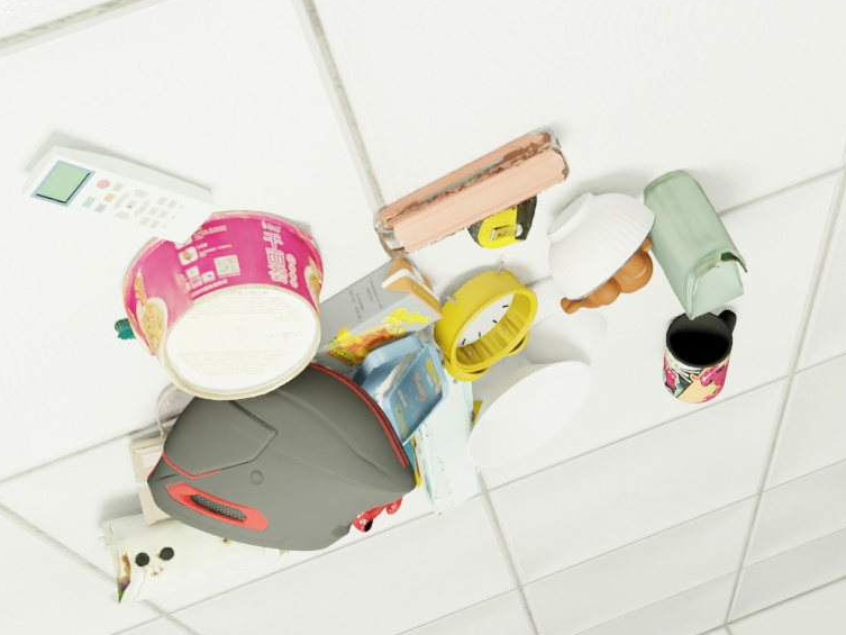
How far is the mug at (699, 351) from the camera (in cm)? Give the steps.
Opposite edges: (699, 316), (699, 403)
Physical span ~ 11.2 cm
Span in the image = 403 - 316 = 87 px
Focal length ~ 1030 px
Distance from the camera = focal length * physical span / span in the image = 1030 * 11.2 / 87 = 132.6 cm
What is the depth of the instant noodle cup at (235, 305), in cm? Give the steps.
Opposite edges: (123, 302), (319, 302)
Physical span ~ 17.2 cm
Span in the image = 319 - 123 = 196 px
Distance from the camera = focal length * physical span / span in the image = 1030 * 17.2 / 196 = 90.4 cm
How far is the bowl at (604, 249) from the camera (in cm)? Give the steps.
Opposite edges: (554, 285), (640, 199)
Physical span ~ 11.8 cm
Span in the image = sqrt((640 - 554)**2 + (285 - 199)**2) = 122 px
Distance from the camera = focal length * physical span / span in the image = 1030 * 11.8 / 122 = 99.6 cm
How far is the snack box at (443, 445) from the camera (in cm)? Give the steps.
Opposite edges: (450, 389), (455, 501)
Physical span ~ 14.1 cm
Span in the image = sqrt((455 - 450)**2 + (501 - 389)**2) = 112 px
Distance from the camera = focal length * physical span / span in the image = 1030 * 14.1 / 112 = 129.7 cm
